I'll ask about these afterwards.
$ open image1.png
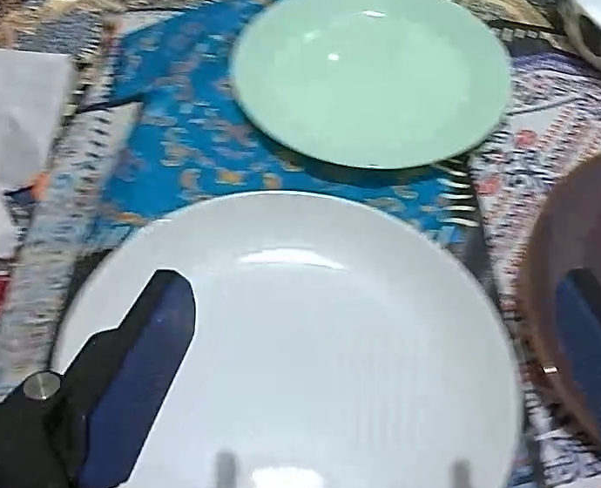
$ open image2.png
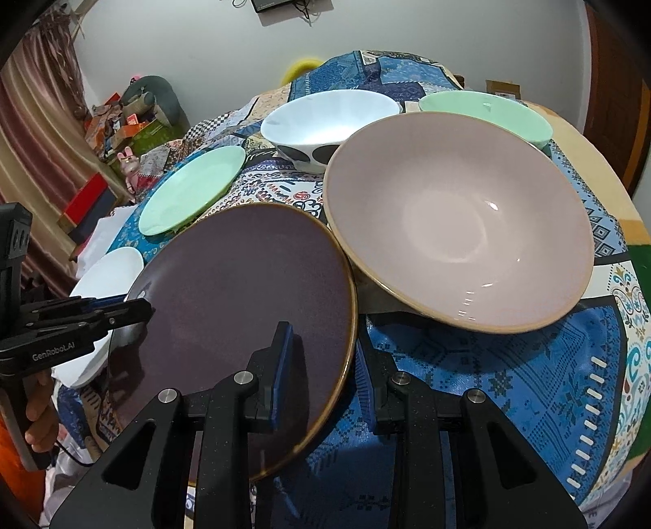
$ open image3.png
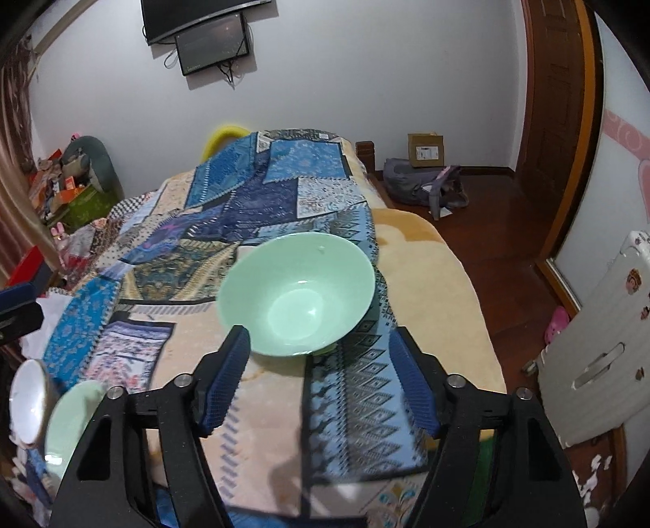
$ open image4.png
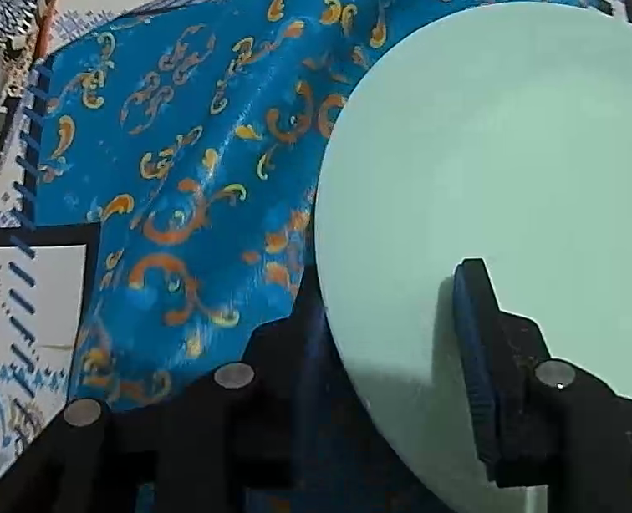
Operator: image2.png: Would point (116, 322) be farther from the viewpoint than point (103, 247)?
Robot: no
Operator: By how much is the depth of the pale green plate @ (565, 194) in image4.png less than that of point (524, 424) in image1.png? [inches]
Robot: 2.9 in
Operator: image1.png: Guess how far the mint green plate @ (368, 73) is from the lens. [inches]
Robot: 13.5 in
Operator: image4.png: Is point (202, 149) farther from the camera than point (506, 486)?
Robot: yes
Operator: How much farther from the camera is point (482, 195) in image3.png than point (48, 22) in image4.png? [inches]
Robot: 46.6 in
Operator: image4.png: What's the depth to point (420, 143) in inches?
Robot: 5.1 in
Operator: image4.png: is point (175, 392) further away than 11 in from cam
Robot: no
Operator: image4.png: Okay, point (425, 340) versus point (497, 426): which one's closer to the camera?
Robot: point (497, 426)
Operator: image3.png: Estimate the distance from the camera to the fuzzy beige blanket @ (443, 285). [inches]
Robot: 8.6 in
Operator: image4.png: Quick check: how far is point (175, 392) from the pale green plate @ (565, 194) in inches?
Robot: 4.8 in
